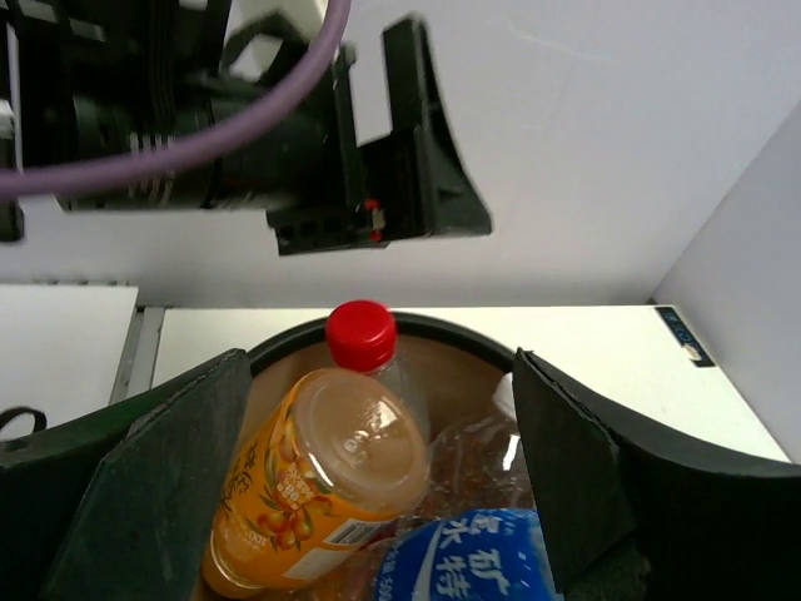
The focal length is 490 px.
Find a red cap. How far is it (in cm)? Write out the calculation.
Location: (359, 328)
Edge pixels: (327, 336), (396, 336)
Size in the image = 396 − 327 = 69 px
Real size ≈ 3.2 cm
Distance from the camera = focal length × real size ÷ size in the image = 490 × 3.2 ÷ 69 = 22.7 cm
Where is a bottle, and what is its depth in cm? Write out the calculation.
Location: (334, 466)
Edge pixels: (251, 439), (358, 546)
Size in the image = √((358 − 251)² + (546 − 439)²) = 151 px
Real size ≈ 5.8 cm
Distance from the camera = focal length × real size ÷ size in the image = 490 × 5.8 ÷ 151 = 18.8 cm
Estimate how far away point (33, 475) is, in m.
0.061
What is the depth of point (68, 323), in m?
0.506
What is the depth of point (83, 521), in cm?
7.1
